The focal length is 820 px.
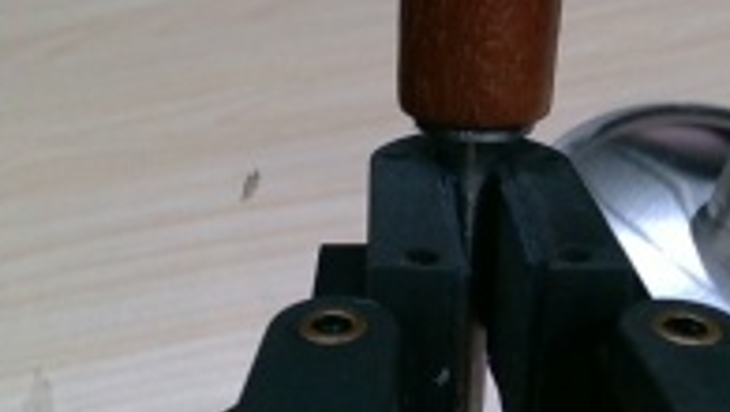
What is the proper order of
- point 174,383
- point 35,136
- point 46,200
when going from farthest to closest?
1. point 35,136
2. point 46,200
3. point 174,383

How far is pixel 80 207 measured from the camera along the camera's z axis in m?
0.322

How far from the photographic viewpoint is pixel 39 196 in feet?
1.070

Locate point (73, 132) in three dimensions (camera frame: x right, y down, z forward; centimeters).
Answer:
(-12.3, -3.1, 35.0)

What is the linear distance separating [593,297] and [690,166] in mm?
255

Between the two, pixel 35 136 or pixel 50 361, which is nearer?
pixel 50 361

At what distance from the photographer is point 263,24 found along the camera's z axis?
1.298 feet

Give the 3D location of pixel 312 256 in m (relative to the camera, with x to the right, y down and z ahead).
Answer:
(-0.019, 0.019, 0.303)

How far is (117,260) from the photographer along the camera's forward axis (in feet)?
1.000

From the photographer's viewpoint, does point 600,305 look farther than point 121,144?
No

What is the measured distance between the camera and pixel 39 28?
40.1 centimetres

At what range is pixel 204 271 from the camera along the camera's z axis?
300 mm

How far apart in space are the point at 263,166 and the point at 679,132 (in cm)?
16.8

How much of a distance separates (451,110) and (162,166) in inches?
10.04

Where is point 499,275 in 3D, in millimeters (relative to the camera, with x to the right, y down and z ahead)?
(16, 8, 94)

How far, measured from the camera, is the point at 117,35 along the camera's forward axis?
0.394 metres

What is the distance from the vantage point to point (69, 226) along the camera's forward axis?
0.316 meters

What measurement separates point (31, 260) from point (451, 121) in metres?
0.249

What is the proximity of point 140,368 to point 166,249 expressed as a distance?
0.050 meters

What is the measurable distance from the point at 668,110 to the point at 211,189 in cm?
18.8

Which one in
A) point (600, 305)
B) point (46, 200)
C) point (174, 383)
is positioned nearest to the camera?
point (600, 305)

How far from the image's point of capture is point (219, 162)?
335 millimetres

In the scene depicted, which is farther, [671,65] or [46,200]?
[671,65]
